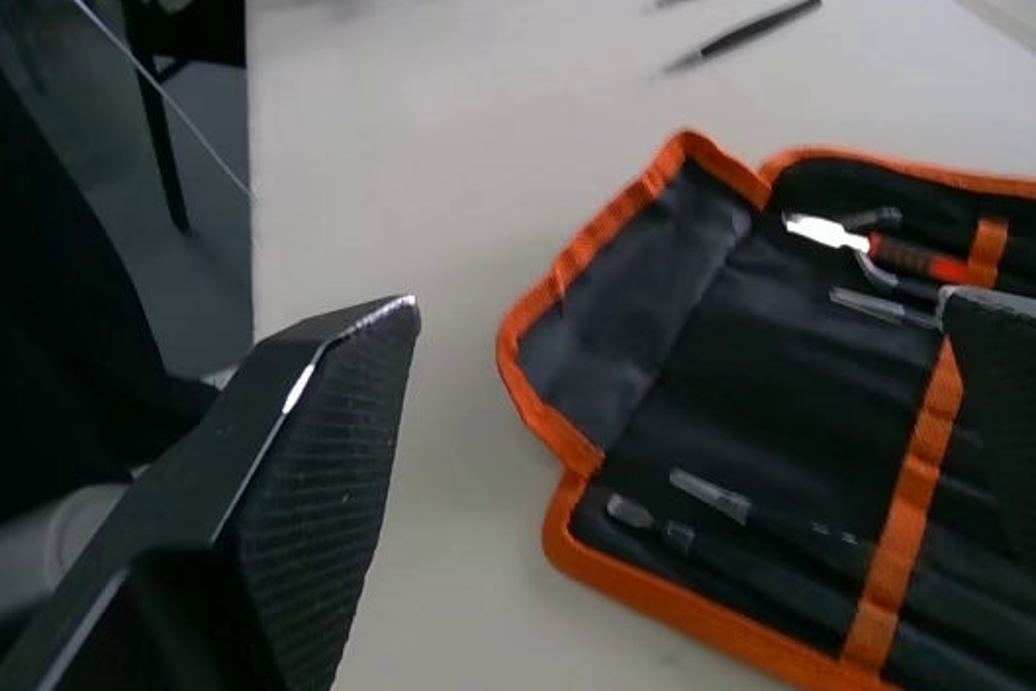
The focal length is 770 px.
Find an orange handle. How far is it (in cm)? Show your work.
Pixel: (913, 259)
Edges: (871, 247), (970, 277)
Span in the image = sqrt((970 - 871)**2 + (277 - 247)**2) = 103 px
True span ~ 3.5 cm
Distance = focal length * true span / span in the image = 770 * 3.5 / 103 = 26.2 cm
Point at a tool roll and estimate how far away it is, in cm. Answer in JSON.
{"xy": [774, 488], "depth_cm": 22.7}
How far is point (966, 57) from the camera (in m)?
0.367
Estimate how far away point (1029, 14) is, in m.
0.392
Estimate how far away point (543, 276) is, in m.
0.277
